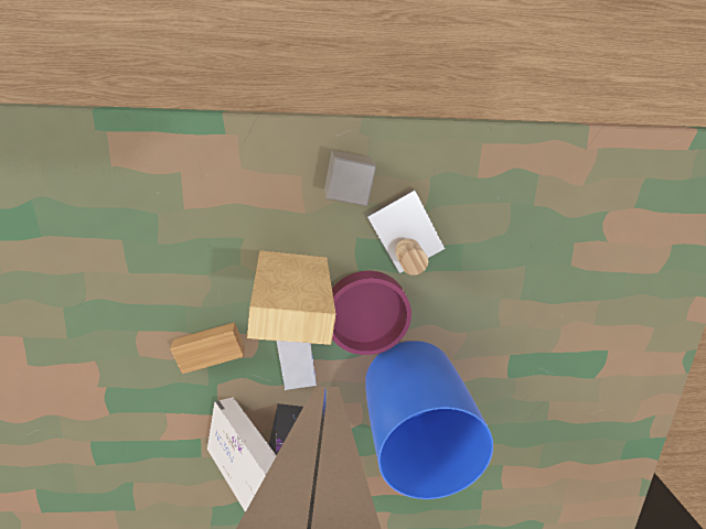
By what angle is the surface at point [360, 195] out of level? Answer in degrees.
roughly 0°
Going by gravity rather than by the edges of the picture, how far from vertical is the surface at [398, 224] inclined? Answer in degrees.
roughly 90°
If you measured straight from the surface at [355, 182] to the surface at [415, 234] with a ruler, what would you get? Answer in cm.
roughly 9.0 cm
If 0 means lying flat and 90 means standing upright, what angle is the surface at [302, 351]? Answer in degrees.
roughly 0°
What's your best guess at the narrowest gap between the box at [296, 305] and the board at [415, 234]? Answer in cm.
roughly 5.6 cm
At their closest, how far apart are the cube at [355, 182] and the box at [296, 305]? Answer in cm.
roughly 6.9 cm
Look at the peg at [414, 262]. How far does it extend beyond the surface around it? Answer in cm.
roughly 3.1 cm
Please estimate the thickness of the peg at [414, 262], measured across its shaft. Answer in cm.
roughly 2.6 cm
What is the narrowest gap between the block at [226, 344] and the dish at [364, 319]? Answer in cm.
roughly 9.2 cm
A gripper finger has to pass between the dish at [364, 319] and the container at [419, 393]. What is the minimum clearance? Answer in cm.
roughly 1.0 cm
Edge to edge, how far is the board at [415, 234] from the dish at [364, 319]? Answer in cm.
roughly 1.0 cm
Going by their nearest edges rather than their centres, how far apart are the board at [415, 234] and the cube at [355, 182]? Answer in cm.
roughly 1.7 cm
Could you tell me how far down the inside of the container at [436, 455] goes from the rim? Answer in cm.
roughly 11.4 cm
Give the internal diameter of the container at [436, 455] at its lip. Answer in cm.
roughly 10.6 cm
